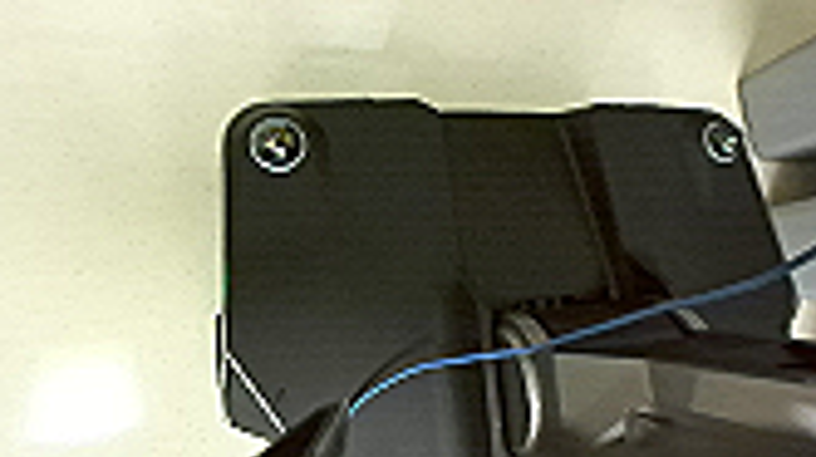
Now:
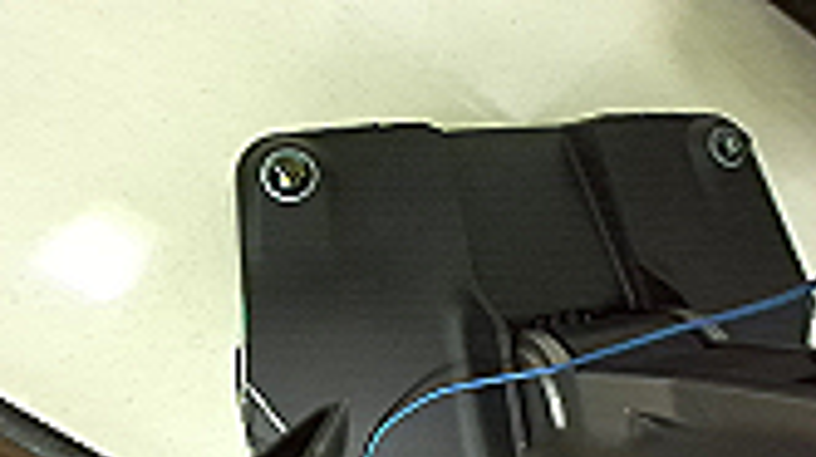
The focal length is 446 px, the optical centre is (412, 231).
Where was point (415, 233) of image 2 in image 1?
[403, 211]
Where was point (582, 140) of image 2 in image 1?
[577, 128]
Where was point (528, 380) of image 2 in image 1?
[506, 361]
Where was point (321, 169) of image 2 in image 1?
[311, 141]
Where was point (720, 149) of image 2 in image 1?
[713, 145]
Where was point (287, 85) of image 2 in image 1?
[283, 57]
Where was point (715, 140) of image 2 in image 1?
[709, 134]
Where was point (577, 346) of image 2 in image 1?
[557, 327]
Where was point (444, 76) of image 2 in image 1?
[444, 56]
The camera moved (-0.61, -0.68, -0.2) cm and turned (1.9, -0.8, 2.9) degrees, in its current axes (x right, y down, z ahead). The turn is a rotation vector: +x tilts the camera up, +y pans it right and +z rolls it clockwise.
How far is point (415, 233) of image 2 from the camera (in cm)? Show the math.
Same point in image 1: (403, 211)
Lens distortion: small
With the camera's turn undone = (403, 211) rotated by (-1.9, 0.8, -2.9) degrees = (409, 226)
Disparity in y = 226 - 233 = -7 px, too small to triangulate
Depth ≈ 44.6 cm
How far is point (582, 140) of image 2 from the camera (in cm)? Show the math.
Same point in image 1: (577, 128)
Lens distortion: small
With the camera's turn undone = (577, 128) rotated by (-1.9, 0.8, -2.9) degrees = (578, 135)
Disparity in y = 135 - 140 = -5 px, too small to triangulate
Depth ≈ 54.8 cm
